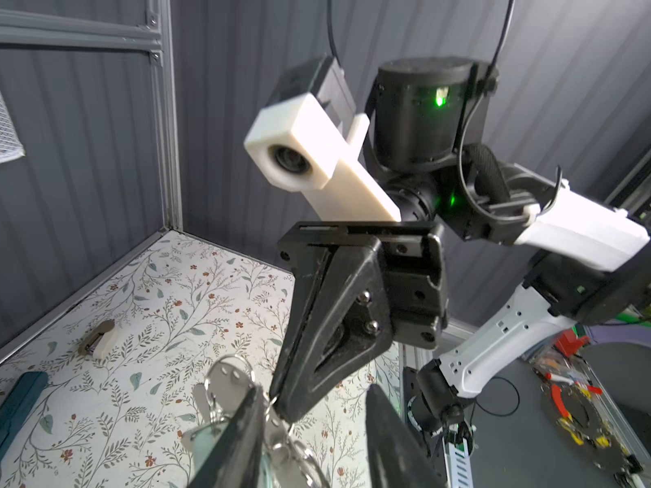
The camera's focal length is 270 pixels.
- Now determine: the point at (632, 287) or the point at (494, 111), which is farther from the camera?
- The point at (494, 111)
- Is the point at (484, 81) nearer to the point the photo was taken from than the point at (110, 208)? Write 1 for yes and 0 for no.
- 1
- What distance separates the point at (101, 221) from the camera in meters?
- ~0.600 meters
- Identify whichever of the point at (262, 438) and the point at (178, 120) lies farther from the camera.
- The point at (178, 120)
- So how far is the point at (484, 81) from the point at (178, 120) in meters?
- ~0.723 meters
